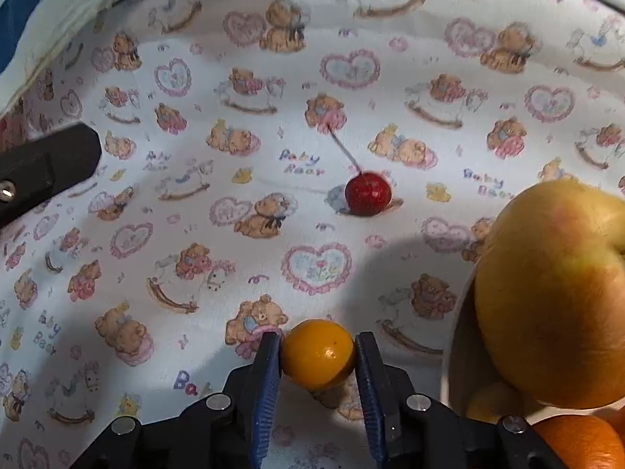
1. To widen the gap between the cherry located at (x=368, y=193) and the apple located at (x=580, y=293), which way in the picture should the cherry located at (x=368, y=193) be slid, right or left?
Left.
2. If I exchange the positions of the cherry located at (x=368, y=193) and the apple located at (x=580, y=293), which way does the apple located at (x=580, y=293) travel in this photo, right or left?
Left.
